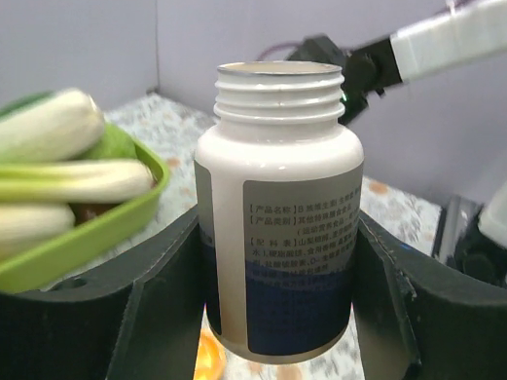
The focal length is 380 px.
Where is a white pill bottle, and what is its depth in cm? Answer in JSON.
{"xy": [278, 165], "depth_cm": 9.2}
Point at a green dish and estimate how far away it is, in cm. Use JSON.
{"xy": [32, 269], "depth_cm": 40.7}
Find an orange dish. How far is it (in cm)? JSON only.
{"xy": [211, 357], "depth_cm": 40.7}
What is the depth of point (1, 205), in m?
0.40
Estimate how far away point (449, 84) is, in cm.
67.5
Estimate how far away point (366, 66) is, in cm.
42.8
